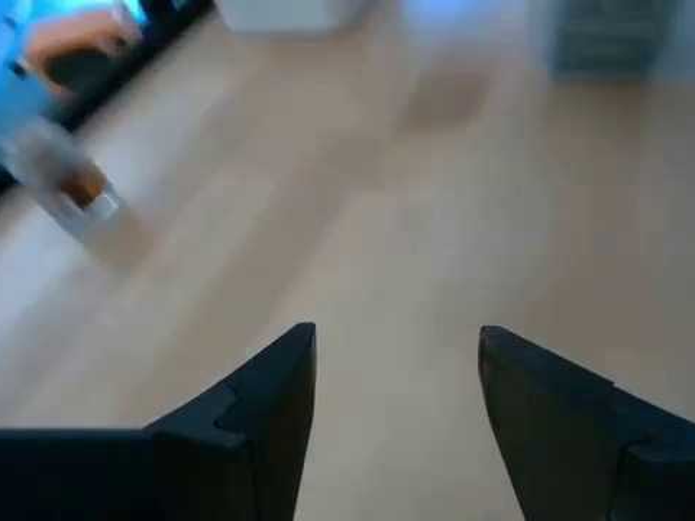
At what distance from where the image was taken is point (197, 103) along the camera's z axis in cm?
36.1

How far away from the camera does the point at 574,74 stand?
0.300 meters

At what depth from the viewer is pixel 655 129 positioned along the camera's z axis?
260mm

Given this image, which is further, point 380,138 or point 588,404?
point 380,138

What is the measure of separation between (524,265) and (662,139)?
116mm

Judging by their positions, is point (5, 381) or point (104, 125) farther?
point (104, 125)

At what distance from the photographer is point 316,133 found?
1.024ft

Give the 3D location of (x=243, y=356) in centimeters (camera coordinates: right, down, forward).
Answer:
(-4.8, 4.5, 21.7)

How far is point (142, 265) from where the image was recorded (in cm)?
26.6

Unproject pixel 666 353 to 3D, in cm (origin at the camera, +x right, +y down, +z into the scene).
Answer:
(12.6, 3.7, 18.5)

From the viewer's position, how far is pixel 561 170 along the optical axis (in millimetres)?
254

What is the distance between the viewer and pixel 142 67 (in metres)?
0.410

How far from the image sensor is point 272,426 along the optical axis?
0.222 feet

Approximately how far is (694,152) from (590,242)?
0.279ft

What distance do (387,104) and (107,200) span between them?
0.196m

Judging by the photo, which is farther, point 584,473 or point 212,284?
point 212,284

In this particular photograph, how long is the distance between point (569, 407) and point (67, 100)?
1.378 feet

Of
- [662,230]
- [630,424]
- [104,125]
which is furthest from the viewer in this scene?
[104,125]

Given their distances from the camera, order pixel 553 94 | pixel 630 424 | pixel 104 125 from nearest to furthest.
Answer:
1. pixel 630 424
2. pixel 553 94
3. pixel 104 125

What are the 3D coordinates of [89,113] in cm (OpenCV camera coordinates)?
(-20.8, -11.8, 37.4)

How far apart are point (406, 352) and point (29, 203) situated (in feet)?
0.933

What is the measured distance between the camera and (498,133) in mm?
280

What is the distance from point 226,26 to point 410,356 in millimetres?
372
